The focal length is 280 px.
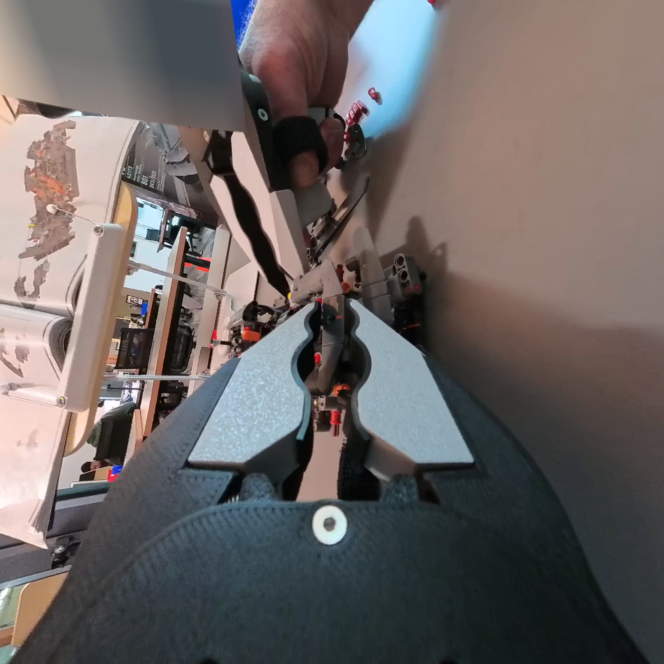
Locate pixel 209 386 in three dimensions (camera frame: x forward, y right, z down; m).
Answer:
(0.083, -0.037, 0.016)

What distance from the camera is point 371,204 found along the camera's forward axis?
21.0cm

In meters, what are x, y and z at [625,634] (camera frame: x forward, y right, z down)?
(0.041, 0.044, 0.045)

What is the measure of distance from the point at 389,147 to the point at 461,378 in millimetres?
173

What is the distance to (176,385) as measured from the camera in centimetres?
384.5

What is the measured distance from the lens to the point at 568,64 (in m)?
0.117

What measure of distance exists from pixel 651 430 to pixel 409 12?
30.0 centimetres

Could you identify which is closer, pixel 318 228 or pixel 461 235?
pixel 461 235

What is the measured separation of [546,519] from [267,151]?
185 millimetres

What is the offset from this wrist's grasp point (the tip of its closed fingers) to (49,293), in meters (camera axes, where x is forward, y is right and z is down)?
(0.156, -0.312, -0.028)

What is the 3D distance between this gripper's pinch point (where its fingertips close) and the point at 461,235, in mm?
76

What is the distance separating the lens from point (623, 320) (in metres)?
0.091

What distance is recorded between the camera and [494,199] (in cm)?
13.4

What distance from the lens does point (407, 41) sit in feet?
0.674

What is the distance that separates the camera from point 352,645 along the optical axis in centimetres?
3.7

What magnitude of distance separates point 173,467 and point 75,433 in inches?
14.47

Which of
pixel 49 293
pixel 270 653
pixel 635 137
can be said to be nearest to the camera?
pixel 270 653

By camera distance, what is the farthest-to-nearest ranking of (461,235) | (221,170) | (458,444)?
(221,170)
(461,235)
(458,444)

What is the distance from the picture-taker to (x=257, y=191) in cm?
16.9

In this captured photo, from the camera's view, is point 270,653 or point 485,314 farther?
point 485,314

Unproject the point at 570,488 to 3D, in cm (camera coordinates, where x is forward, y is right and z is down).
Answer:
(9.5, 8.1, 5.4)

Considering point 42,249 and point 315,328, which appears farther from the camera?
point 42,249

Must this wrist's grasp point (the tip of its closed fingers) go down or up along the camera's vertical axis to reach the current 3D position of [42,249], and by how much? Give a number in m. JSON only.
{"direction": "up", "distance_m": 0.079}

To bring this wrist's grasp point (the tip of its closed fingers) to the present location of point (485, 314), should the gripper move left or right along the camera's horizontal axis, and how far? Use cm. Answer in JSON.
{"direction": "right", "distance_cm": 7.1}

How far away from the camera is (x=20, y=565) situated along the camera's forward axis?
0.584m

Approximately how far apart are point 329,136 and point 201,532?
22.6 cm

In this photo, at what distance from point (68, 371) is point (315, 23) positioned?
37.6 cm
